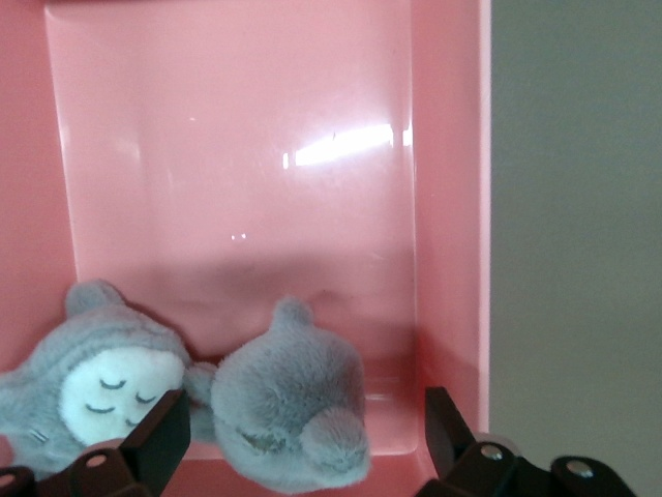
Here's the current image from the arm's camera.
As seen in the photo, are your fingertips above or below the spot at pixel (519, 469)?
The fingertips appear above the spot at pixel (519, 469) in the photo.

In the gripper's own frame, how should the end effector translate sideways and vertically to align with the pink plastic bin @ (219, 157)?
Shift 5.7 centimeters to the left and 10.6 centimeters up.

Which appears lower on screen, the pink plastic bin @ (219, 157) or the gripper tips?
The gripper tips are lower in the picture.

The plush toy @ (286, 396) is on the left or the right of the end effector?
Left for the plush toy @ (286, 396).

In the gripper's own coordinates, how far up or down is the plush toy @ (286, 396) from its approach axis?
The plush toy @ (286, 396) is 1.3 centimeters down.

